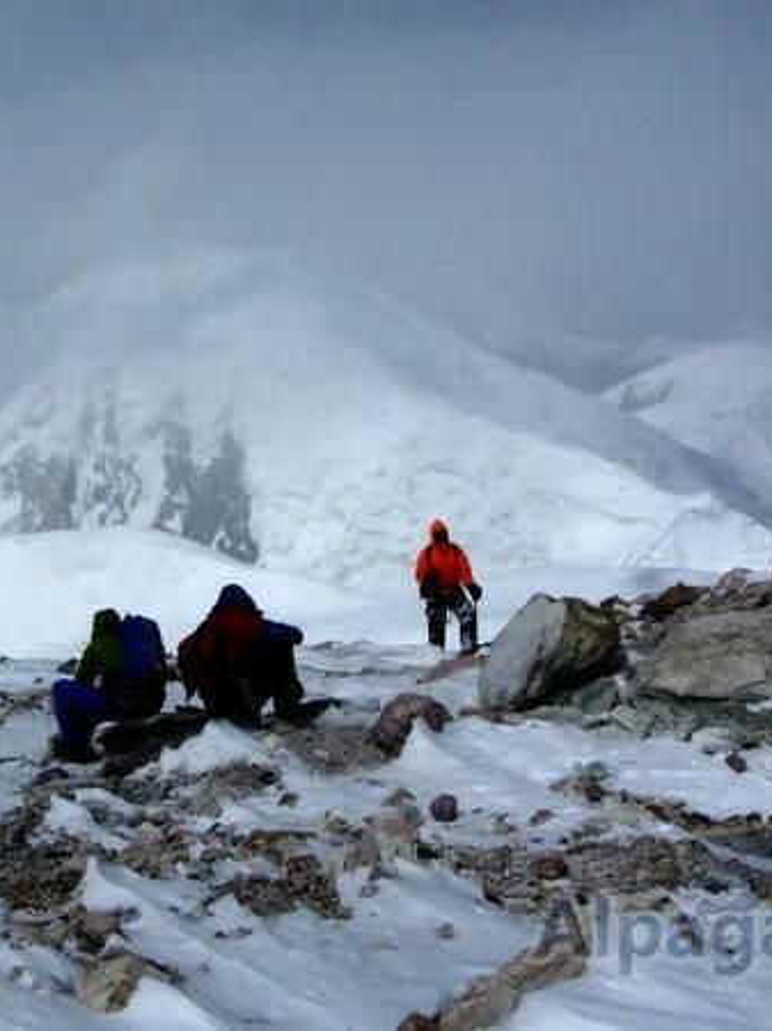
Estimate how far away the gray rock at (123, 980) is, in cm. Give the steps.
Opposite edges: (81, 1002), (153, 960)
Real size ≈ 32.9 cm
Size in the image = √((153 - 81)² + (1002 - 960)²) = 83 px
Focal length ≈ 1210 px
Distance = focal length · real size / size in the image = 1210 · 32.9 / 83 = 479.6 cm
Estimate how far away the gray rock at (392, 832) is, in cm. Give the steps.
Opposite edges: (368, 840), (420, 823)
Real size ≈ 29.8 cm
Size in the image = √((420 - 368)² + (840 - 823)²) = 55 px
Distance = focal length · real size / size in the image = 1210 · 29.8 / 55 = 655.6 cm
